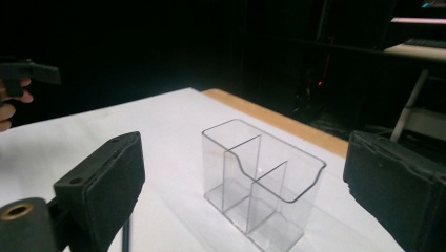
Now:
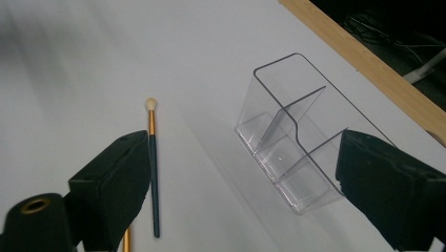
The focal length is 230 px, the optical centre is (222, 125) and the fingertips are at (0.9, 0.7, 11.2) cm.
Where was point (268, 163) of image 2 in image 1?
[238, 218]
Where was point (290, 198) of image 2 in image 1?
[263, 245]
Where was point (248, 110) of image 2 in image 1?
[212, 178]
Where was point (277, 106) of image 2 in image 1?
[223, 150]
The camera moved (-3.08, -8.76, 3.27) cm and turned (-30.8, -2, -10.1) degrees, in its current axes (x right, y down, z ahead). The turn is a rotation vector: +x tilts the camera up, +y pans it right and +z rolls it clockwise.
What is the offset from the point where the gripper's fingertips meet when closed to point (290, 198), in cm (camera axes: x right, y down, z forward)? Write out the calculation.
In image 1: (263, 245)
Lens distortion: small
Without the rotation = (263, 245) rotated by (30.8, 2, 10.1) degrees = (257, 118)
Parallax in y = 118 - 198 = -80 px
Pixels from centre = 118 - 125 = -7 px
Depth = (focal length · move down - pixels from centre · move ahead) / parallax = (230 · (-8.76) - (-7) · 3.27) / (-80) = (-2014.8 - (-22.89)) / (-80) = -1991.91 / (-80) = 24.9 cm
Right of the camera = (x - centre x) · depth / focal length = (290 - 222) · 24.9 / 230 = 7.4 cm
Down from the camera = (y - centre y) · depth / focal length = (198 - 125) · 24.9 / 230 = 7.9 cm
Offset = (right, down, depth) - fingertips = (7.4, 7.9, 24.9) - (0.9, 0.7, 11.2) = (6.5, 7.2, 13.7) cm
If I closed now, would that point be between the fingertips? no
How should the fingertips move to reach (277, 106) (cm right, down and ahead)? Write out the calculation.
In image 1: (223, 150)
Lens distortion: small
Without the rotation = (223, 150) rotated by (30.8, 2, 10.1) degrees = (239, 21)
Parallax in y = 21 - 106 = -85 px
Pixels from centre = 21 - 125 = -104 px
Depth = (focal length · move down - pixels from centre · move ahead) / parallax = (230 · (-8.76) - (-104) · 3.27) / (-85) = (-2014.8 - (-340.08)) / (-85) = -1674.72 / (-85) = 19.7 cm
Right of the camera = (x - centre x) · depth / focal length = (277 - 222) · 19.7 / 230 = 4.7 cm
Down from the camera = (y - centre y) · depth / focal length = (106 - 125) · 19.7 / 230 = -1.6 cm
Offset = (right, down, depth) - fingertips = (4.7, -1.6, 19.7) - (0.9, 0.7, 11.2) = (3.8, -2.3, 8.5) cm
If I closed now, would that point be between the fingertips? no
